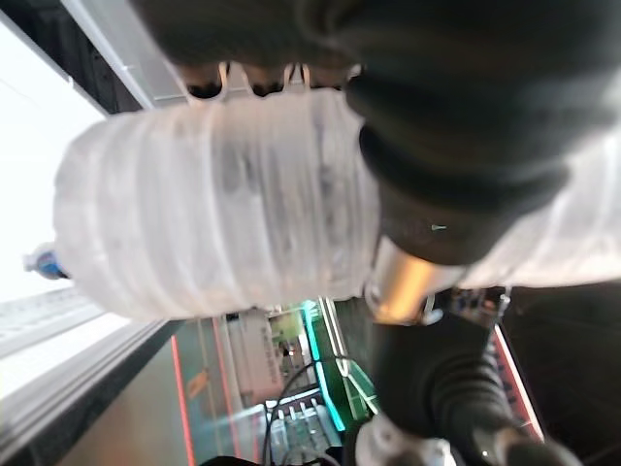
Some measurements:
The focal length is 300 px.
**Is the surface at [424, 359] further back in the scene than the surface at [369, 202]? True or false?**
True.

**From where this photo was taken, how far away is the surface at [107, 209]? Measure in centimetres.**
9.0 cm.

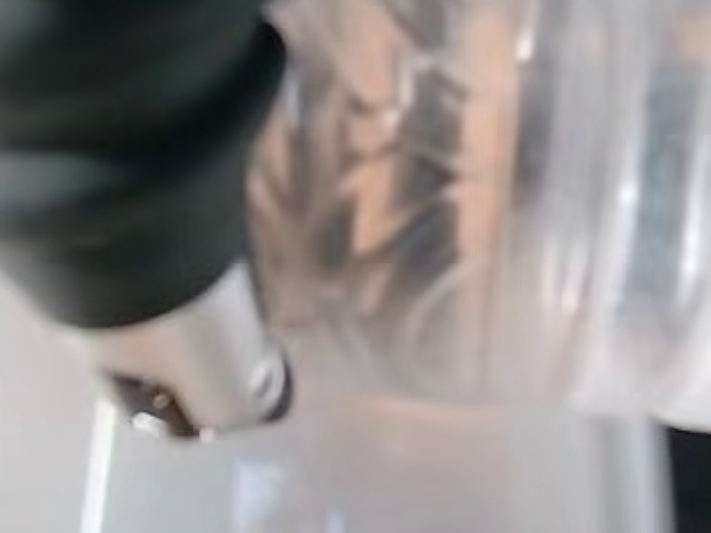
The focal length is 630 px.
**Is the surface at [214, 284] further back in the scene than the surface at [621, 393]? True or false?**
False.

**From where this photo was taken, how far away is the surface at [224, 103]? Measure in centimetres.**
6.6 cm.

